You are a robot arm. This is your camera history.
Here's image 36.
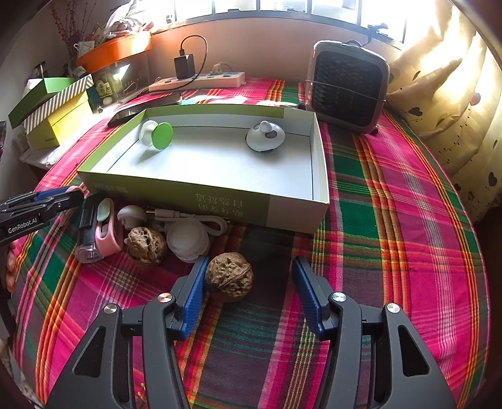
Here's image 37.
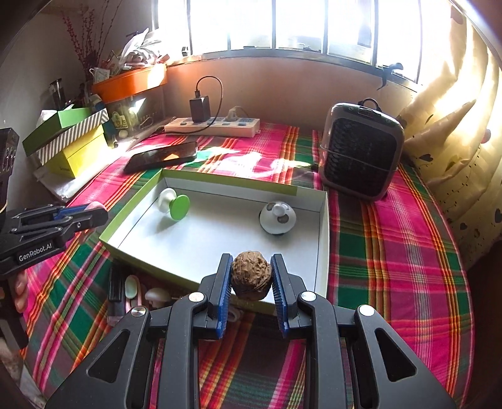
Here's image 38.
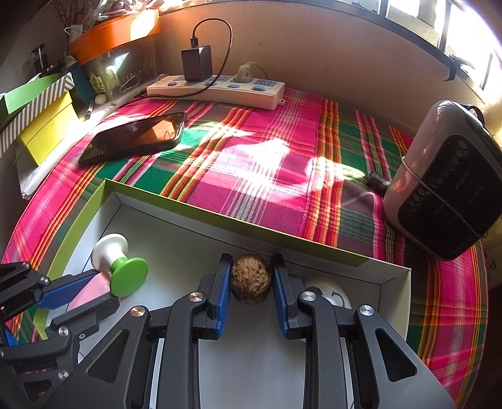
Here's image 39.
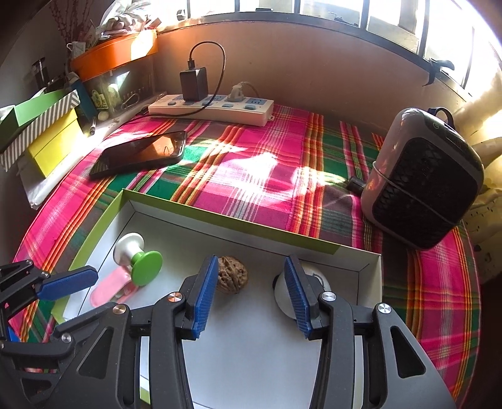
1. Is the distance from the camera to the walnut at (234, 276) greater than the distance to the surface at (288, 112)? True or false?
false
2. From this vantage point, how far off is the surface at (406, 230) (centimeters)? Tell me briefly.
14.8 centimeters, roughly.
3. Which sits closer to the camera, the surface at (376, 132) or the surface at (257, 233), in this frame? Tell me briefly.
The surface at (257, 233) is closest.
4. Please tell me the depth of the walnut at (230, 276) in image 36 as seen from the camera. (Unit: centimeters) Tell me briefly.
The camera is 10.0 centimeters from the walnut at (230, 276) in image 36.
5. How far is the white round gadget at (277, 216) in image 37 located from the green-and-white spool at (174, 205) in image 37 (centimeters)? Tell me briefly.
approx 12.3 centimeters
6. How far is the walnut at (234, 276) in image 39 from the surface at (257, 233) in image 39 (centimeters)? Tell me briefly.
Best guess: 3.7 centimeters.
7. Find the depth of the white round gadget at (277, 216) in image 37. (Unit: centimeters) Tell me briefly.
Maybe 21.6 centimeters.
